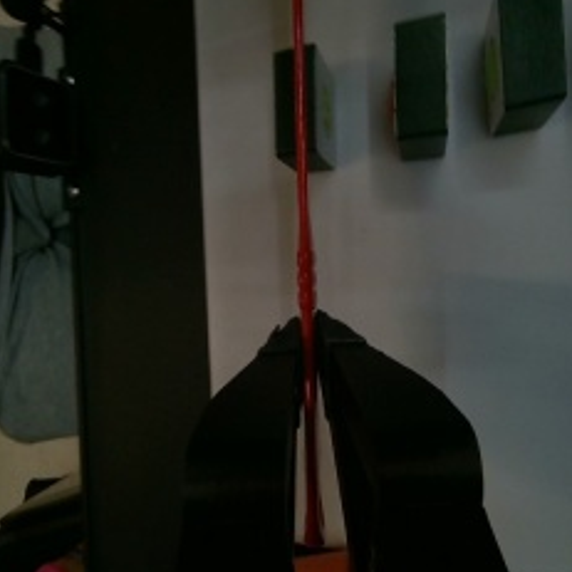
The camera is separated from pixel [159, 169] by 9.7 inches.
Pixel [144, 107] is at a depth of 9.8 inches.
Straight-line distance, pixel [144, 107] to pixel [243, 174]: 3.2 inches.
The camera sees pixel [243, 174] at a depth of 8.8 inches.
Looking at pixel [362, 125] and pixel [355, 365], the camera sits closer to pixel [355, 365].
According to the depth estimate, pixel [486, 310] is 7.1 inches from the camera.
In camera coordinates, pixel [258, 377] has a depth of 3.6 inches.
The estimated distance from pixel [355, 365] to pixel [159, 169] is 7.5 inches.
